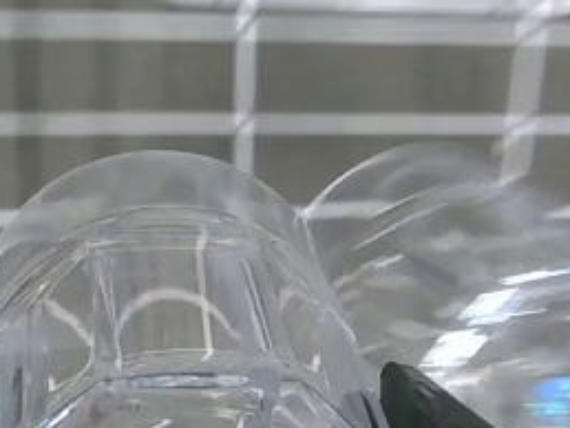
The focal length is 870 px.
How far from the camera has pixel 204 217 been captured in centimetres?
16.5

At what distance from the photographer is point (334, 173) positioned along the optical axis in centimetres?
29.9

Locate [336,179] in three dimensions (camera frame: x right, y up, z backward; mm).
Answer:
(17, 11, -299)

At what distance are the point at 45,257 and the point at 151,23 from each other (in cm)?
14.1

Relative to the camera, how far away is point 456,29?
29.9cm

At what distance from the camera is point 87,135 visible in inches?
10.84

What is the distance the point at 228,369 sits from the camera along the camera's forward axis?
0.399ft

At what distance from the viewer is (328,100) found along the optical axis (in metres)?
0.293

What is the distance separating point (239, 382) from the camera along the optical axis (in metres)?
0.120

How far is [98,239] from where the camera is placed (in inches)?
6.02

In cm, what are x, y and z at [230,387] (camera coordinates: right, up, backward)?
(-0.8, -2.4, -11.9)

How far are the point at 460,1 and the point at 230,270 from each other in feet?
0.593

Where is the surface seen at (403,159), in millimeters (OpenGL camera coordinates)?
(39, 18, -301)

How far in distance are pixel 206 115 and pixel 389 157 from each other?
64 millimetres

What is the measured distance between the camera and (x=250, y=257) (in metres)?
0.152
